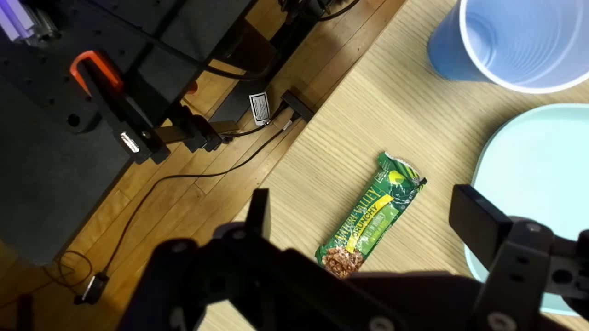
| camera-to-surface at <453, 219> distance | 157 millimeters. |
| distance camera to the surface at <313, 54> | 1057 millimeters. |
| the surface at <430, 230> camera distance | 333 millimeters. |
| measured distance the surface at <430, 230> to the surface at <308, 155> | 143 millimeters. |
